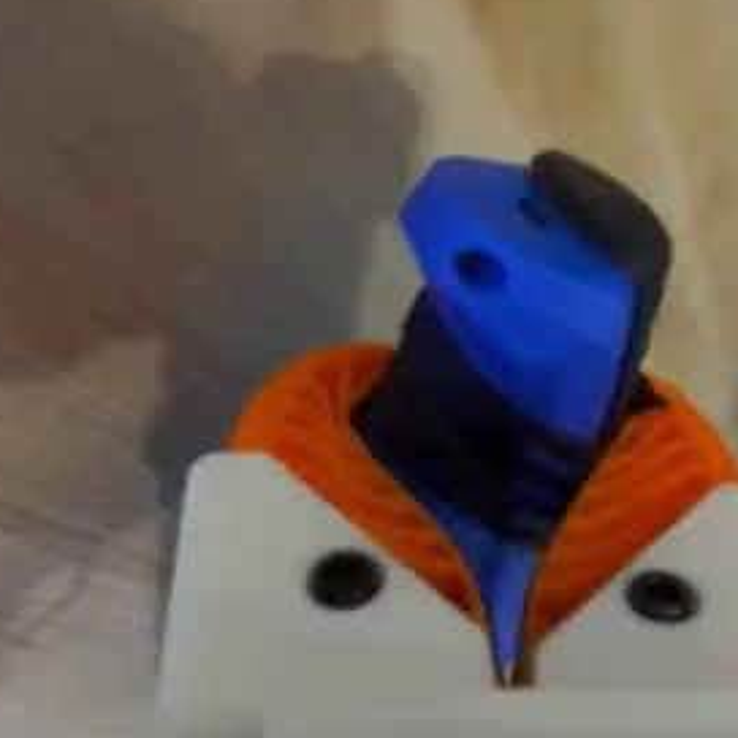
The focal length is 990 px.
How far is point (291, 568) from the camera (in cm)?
12.9
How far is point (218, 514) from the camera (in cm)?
13.8
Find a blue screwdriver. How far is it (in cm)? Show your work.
Pixel: (522, 340)
Endpoints: (382, 377), (610, 437)
Size in pixels = √((610 − 382)² + (437 − 377)²) = 236 px
Real size ≈ 3.9 cm
Distance from the camera = focal length × real size ÷ size in pixels = 990 × 3.9 ÷ 236 = 16.4 cm
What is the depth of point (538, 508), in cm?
16.2
